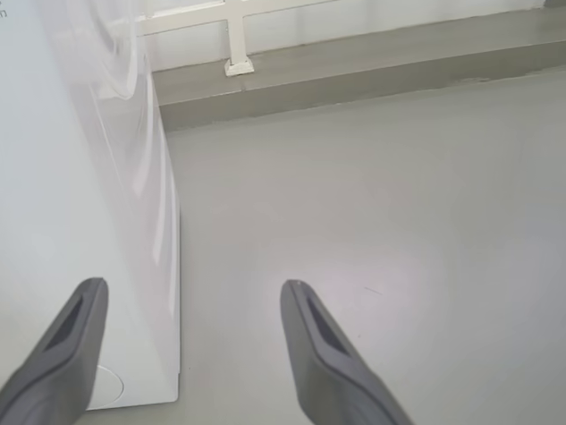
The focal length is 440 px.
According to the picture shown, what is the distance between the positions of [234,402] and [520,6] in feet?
4.41

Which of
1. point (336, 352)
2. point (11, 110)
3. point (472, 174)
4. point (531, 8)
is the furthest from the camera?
point (531, 8)

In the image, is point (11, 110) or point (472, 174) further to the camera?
point (472, 174)

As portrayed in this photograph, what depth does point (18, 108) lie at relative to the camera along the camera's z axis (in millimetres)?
266

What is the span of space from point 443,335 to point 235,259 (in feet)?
1.05

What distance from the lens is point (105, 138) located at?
1.128ft

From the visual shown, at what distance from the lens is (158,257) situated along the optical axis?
20.09 inches

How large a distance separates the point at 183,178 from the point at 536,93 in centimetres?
79.5

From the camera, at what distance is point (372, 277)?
688mm

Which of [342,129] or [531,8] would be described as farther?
[531,8]

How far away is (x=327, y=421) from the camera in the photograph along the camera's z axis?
3.18 inches

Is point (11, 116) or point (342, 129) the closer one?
point (11, 116)

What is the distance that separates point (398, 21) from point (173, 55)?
0.62 m

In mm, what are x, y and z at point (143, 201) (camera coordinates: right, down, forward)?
(-152, -14, 469)

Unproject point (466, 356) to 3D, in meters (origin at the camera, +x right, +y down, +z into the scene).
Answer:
(0.217, 0.175, 0.573)

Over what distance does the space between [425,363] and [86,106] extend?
1.587 ft

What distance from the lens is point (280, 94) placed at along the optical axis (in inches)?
44.95

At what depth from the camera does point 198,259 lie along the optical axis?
74.0 centimetres

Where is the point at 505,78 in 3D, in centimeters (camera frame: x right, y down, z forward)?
(51.1, -31.1, 119.5)

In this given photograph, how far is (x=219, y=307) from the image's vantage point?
647mm

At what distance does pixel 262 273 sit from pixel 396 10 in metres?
0.94

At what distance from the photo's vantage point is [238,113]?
3.763ft

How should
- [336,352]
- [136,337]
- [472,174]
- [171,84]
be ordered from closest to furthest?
1. [336,352]
2. [136,337]
3. [472,174]
4. [171,84]
